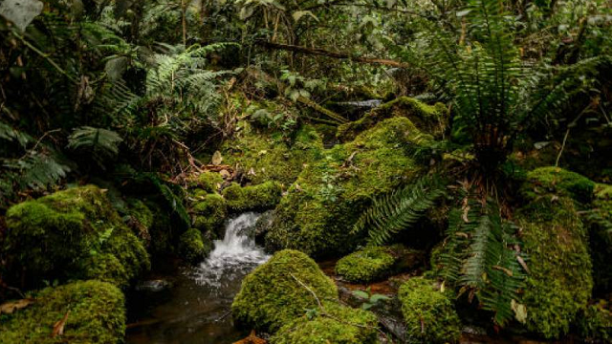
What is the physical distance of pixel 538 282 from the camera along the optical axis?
2336mm

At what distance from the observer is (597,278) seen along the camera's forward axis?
8.34ft

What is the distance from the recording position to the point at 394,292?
109 inches

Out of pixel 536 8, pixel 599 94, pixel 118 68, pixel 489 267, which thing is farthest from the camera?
pixel 536 8

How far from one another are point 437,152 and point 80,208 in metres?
2.76

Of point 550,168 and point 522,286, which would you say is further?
point 550,168

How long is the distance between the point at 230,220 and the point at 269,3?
107 inches

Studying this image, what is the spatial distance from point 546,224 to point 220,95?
189 inches

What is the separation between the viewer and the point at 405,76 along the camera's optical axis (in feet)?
23.2

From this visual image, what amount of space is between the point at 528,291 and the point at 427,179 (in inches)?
40.2

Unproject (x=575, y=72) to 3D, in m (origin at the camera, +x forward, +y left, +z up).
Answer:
(2.33, -1.68, 0.62)

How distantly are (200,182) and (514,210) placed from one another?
3502 mm

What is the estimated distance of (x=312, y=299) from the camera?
2.38 metres

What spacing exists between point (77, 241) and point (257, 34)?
536 centimetres

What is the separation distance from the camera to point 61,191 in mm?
2592

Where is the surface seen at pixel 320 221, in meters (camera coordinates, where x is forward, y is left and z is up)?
(3.60, -0.14, -0.48)

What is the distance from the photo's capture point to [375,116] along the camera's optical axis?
5.13 meters

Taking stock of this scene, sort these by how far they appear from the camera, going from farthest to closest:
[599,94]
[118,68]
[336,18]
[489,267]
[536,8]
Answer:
[336,18], [536,8], [599,94], [118,68], [489,267]

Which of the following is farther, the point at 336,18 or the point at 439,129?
the point at 336,18

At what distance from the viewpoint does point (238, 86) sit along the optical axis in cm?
696

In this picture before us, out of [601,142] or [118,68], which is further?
[601,142]

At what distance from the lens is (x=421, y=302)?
2322mm

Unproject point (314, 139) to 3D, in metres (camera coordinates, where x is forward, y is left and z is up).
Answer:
(6.01, -0.13, 0.52)
